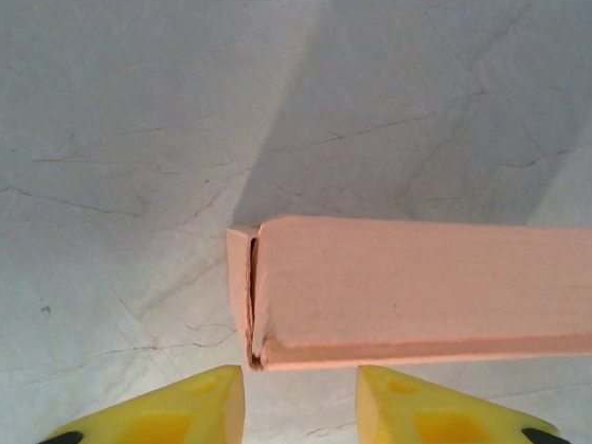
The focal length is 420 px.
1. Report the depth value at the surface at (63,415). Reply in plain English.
Roughly 0.199 m from the viewpoint.
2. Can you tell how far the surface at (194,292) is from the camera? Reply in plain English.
It's about 0.214 m away.
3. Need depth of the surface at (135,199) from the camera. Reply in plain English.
The depth is 0.209 m.
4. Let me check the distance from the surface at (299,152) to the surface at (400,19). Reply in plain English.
About 0.100 m.
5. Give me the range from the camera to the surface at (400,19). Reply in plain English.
I'd say 0.242 m.
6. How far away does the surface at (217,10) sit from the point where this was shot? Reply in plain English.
Maybe 0.220 m.
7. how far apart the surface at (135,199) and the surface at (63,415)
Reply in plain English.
About 0.111 m apart.
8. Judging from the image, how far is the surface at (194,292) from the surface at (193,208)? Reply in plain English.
Roughly 0.044 m.
